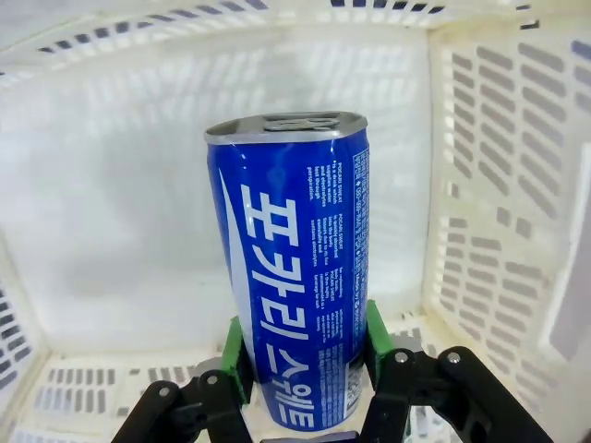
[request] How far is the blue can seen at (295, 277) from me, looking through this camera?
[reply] 95mm or so.
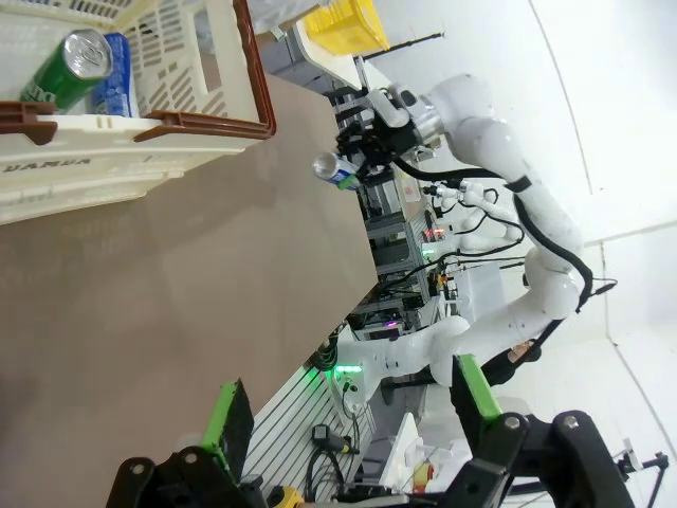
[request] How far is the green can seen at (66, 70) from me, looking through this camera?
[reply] 212mm or so.
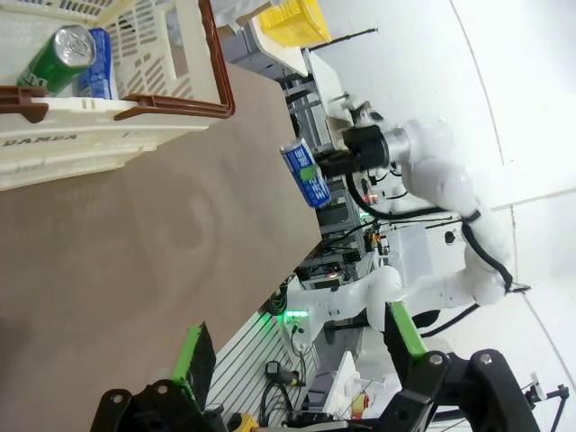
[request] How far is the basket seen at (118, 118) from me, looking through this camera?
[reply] 214mm or so.
